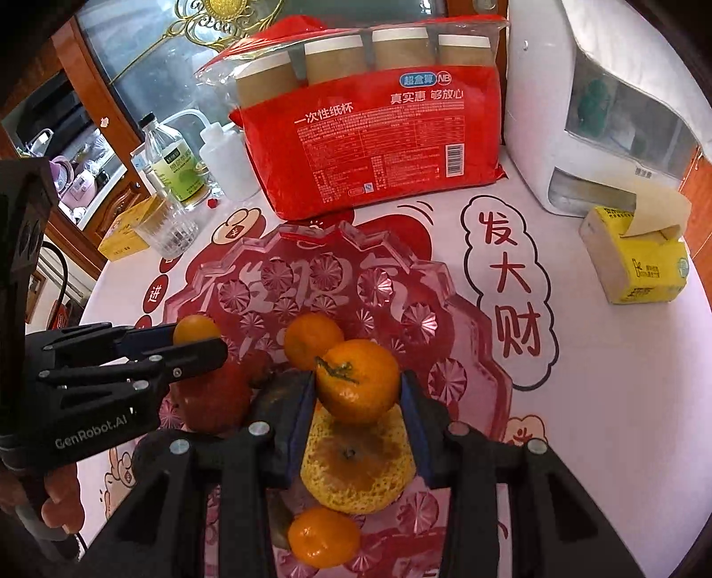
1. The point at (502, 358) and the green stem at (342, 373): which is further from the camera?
Farther: the point at (502, 358)
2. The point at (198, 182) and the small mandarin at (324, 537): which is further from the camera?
Farther: the point at (198, 182)
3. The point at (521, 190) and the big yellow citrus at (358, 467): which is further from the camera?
Farther: the point at (521, 190)
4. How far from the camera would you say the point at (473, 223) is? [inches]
Roughly 10.3 inches from the viewpoint.
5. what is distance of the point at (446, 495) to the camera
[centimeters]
Somewhere near 11.5 centimeters.
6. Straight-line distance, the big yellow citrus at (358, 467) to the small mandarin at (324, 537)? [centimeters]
I get 4.7 centimeters.
